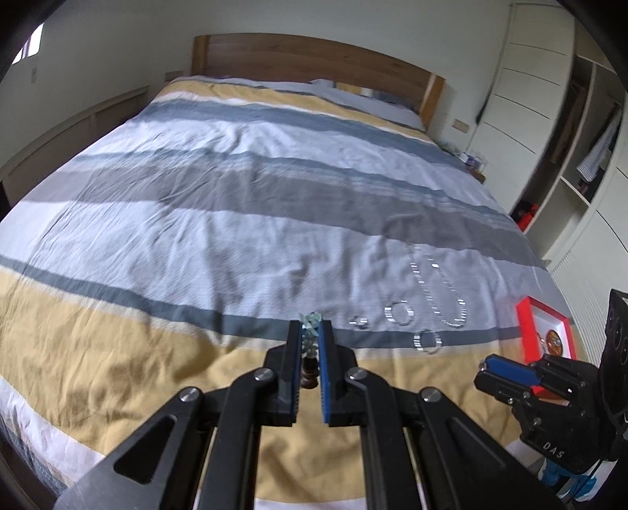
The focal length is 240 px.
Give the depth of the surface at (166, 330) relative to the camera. approx. 21.9 cm
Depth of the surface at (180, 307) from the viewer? approx. 24.5 cm
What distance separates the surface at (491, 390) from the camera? approx. 12.6 cm
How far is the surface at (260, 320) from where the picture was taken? approx. 26.0 cm
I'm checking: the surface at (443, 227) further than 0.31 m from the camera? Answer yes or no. yes
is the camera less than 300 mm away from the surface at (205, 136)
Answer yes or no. no
